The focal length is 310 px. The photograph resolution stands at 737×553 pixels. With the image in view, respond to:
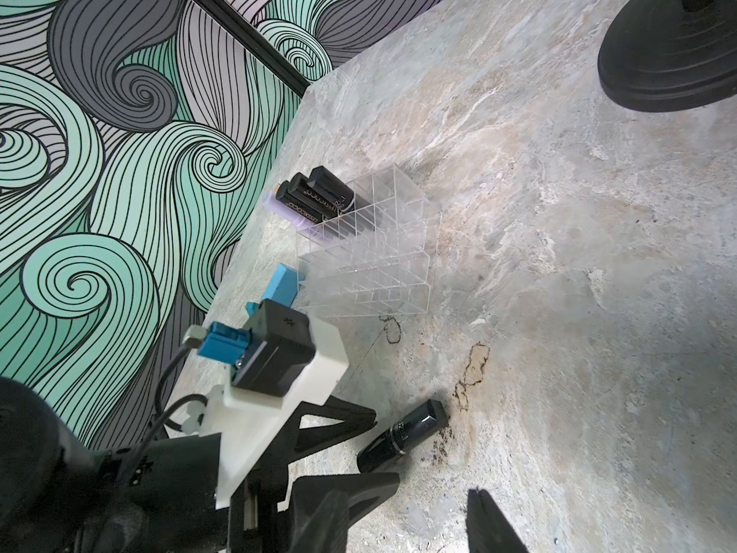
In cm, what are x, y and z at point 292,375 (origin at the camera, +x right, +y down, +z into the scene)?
(-3.7, 4.5, 15.9)

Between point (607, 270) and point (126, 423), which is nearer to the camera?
point (607, 270)

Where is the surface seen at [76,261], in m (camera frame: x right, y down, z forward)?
(-0.458, -0.022, 0.546)

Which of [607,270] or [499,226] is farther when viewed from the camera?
[499,226]

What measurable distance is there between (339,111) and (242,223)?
328mm

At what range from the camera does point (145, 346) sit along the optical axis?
609 millimetres

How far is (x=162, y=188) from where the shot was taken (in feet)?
2.001

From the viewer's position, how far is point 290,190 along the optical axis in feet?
1.112

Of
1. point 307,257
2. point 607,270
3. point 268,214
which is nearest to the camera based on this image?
point 607,270

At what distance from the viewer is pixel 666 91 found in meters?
0.158

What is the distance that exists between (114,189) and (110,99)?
13.7cm

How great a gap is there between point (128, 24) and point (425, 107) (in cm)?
57.2

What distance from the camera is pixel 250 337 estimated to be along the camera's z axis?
15.9 centimetres

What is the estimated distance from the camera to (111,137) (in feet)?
1.843

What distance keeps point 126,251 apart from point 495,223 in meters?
0.622

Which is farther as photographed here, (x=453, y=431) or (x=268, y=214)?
(x=268, y=214)

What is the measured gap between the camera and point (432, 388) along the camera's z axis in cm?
22.4

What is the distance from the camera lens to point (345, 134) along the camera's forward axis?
0.446 metres

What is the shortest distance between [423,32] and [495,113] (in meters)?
0.185

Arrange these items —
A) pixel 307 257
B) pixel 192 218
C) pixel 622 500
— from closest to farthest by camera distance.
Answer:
pixel 622 500 < pixel 307 257 < pixel 192 218

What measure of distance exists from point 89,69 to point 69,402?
0.496m

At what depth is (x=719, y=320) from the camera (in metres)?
0.125

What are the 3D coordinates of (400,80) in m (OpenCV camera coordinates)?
(0.039, -0.215, 0.359)
